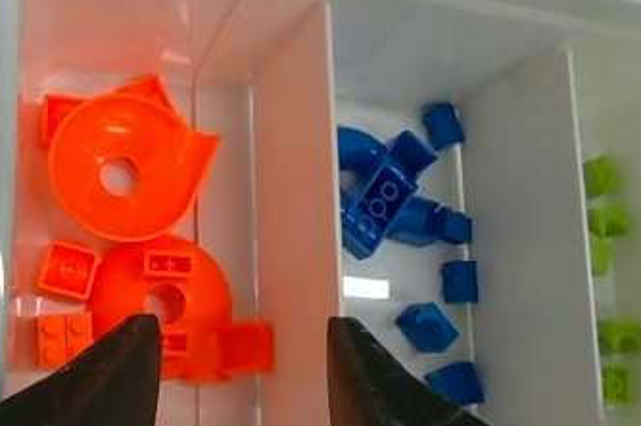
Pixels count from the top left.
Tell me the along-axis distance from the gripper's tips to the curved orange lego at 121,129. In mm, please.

96 millimeters in the pointing direction.

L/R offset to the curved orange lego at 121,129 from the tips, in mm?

Should be 44 millimeters left.

